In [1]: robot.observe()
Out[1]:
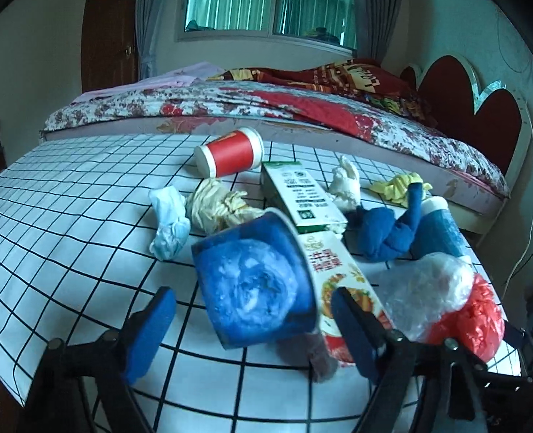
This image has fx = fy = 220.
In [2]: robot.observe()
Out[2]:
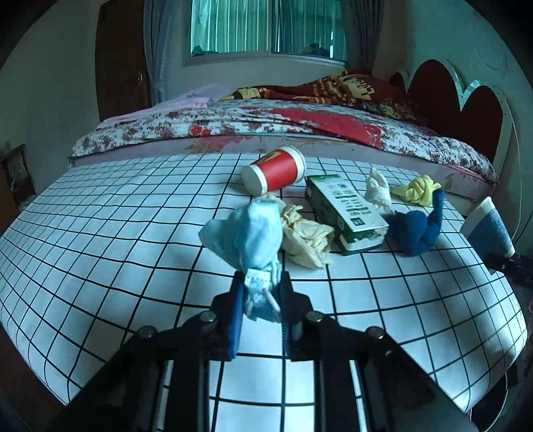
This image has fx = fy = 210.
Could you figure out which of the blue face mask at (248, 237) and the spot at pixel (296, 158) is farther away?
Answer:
the spot at pixel (296, 158)
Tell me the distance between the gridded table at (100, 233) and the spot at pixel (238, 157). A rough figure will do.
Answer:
13 in
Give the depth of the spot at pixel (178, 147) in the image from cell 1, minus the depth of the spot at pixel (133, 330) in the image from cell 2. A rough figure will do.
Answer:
10 in
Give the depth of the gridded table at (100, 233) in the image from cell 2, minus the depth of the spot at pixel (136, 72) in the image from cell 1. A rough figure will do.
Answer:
-47 in
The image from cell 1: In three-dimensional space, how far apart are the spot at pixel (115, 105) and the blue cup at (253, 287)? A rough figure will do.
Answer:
26 in
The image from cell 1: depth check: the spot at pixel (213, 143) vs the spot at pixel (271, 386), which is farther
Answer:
the spot at pixel (213, 143)
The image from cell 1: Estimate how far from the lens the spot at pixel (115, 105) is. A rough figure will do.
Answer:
18 in
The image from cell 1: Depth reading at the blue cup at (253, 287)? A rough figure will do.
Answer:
4 in
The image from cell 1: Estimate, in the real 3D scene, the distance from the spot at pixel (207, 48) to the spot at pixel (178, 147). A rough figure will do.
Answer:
67 in
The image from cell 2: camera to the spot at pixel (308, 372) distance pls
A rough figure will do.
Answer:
5 in
